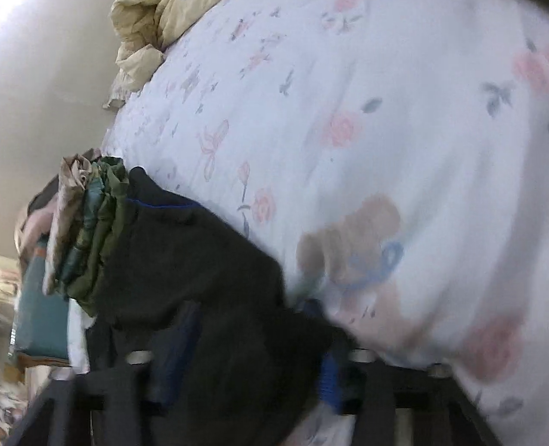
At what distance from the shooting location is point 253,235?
0.136 m

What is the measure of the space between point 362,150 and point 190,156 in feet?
0.566

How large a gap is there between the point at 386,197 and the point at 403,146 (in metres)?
0.020

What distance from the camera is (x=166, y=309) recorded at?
0.593 ft

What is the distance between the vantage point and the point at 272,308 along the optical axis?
10.8cm

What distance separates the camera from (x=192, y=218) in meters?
0.182

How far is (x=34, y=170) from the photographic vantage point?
3.275 ft

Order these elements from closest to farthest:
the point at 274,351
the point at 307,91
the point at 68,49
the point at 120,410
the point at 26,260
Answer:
the point at 120,410 < the point at 274,351 < the point at 307,91 < the point at 26,260 < the point at 68,49

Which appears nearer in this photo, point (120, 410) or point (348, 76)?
point (120, 410)

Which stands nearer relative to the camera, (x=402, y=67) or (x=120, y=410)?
(x=120, y=410)

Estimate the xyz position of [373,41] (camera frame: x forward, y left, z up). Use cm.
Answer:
(10.0, -5.0, 8.9)

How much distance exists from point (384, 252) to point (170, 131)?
0.989 ft

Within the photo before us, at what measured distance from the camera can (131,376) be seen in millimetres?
58

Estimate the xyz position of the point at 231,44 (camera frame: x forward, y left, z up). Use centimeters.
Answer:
(24.2, 4.3, 19.9)

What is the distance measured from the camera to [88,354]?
363 mm

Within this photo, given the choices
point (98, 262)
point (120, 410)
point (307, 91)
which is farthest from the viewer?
point (98, 262)

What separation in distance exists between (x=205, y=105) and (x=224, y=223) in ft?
0.483

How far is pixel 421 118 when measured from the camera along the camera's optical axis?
0.077m

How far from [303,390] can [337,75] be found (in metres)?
0.145

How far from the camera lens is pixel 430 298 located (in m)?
0.066

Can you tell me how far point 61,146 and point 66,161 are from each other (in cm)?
110.3

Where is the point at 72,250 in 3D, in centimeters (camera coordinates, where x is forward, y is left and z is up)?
(36.2, 35.4, -4.2)

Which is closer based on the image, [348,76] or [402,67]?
[402,67]
